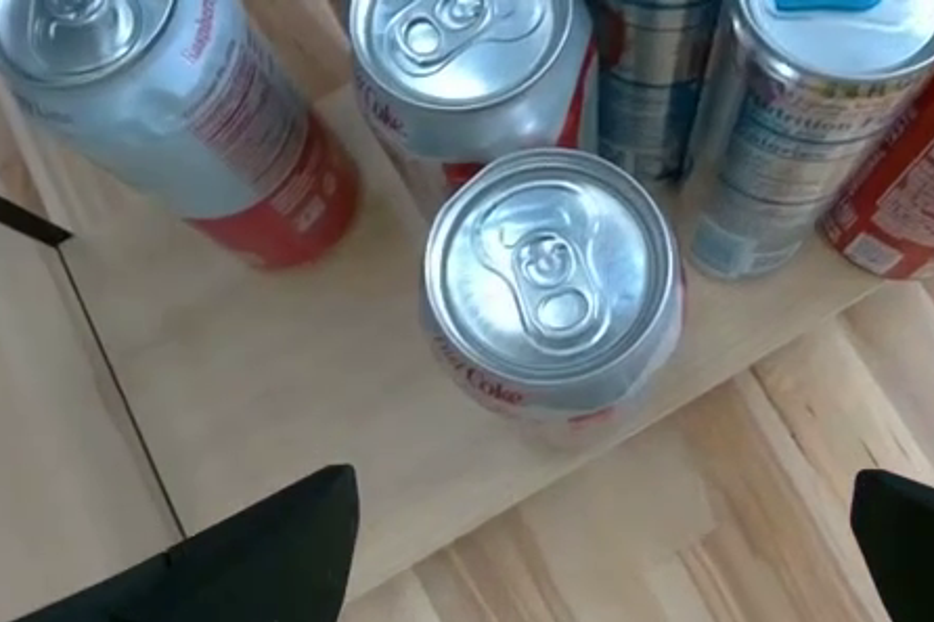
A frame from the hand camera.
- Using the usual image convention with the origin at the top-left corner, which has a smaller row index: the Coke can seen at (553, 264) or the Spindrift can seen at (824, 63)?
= the Spindrift can
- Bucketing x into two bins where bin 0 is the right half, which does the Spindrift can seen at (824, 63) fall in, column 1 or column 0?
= column 0
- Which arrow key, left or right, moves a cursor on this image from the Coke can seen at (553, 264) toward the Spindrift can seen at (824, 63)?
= right
